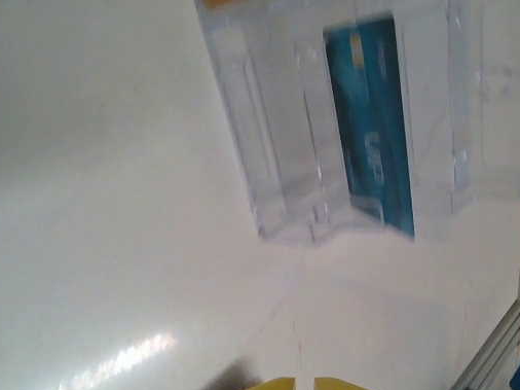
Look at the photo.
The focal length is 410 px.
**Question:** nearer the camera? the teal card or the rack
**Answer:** The teal card

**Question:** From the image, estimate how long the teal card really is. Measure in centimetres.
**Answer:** About 8.4 cm

